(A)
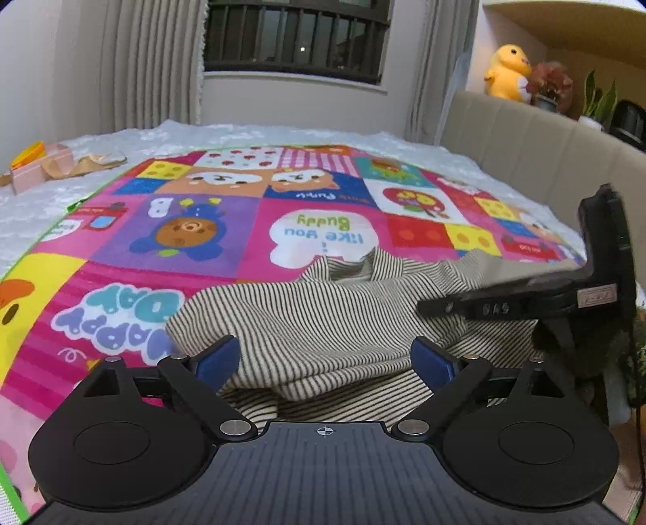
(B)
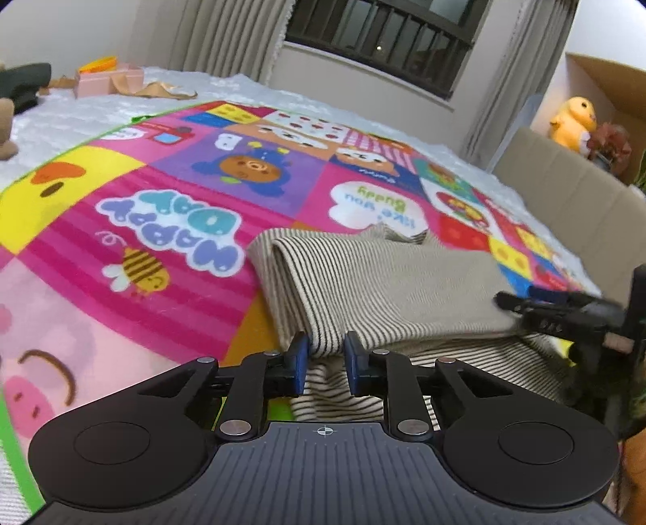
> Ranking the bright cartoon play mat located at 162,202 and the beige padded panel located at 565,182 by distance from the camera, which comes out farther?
the beige padded panel
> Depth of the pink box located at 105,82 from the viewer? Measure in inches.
about 20.3 inches
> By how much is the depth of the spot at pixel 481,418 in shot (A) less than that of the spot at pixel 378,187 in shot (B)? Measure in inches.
15.0 inches
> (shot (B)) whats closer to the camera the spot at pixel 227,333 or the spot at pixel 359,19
the spot at pixel 227,333
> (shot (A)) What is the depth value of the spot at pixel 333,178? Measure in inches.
about 23.1 inches
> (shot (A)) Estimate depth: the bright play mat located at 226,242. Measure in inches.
about 14.1 inches
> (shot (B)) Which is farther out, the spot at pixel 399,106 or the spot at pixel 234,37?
the spot at pixel 399,106
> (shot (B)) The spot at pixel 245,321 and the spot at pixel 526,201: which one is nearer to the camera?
the spot at pixel 245,321
